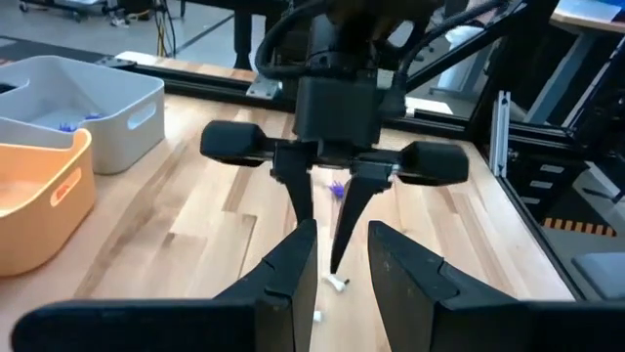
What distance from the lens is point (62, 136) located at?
35.2 centimetres

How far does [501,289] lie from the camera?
339 millimetres

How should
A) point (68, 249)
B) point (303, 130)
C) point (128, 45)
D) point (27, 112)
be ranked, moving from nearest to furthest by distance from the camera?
point (303, 130) < point (68, 249) < point (27, 112) < point (128, 45)

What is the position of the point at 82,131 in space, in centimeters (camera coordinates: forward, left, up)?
(32.3, 24.0, 4.9)

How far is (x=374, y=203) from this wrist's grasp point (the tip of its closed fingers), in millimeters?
323

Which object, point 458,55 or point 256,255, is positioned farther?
point 458,55

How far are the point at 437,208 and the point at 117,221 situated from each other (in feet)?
1.285

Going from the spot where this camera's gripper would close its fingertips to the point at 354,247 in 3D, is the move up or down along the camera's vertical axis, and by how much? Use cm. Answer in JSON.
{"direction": "down", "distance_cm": 5.9}

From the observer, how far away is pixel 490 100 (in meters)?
0.561

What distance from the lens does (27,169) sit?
0.343 m

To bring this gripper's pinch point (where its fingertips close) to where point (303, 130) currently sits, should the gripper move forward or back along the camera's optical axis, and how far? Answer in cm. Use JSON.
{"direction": "forward", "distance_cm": 10.4}

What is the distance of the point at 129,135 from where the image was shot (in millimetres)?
387

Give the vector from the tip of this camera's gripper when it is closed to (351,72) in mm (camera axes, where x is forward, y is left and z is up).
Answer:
(106, -14, 91)

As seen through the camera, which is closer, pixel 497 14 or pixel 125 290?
pixel 125 290

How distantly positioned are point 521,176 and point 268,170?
517 mm

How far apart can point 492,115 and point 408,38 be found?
41.8cm

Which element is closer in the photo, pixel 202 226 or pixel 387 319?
pixel 387 319

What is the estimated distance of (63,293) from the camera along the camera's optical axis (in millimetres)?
268

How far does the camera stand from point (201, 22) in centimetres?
362.3

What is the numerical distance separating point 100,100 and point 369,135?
0.464m

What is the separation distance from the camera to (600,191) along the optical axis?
7.177 ft

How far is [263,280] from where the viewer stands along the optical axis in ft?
0.213

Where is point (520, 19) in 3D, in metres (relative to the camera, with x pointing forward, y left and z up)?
(0.476, -0.311, 0.243)

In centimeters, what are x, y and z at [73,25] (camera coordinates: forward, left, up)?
(315.1, 243.2, 153.9)

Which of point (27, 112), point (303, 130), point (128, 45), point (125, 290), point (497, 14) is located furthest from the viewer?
point (128, 45)

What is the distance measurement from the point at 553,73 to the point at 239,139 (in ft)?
8.193

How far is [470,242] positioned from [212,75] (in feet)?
1.867
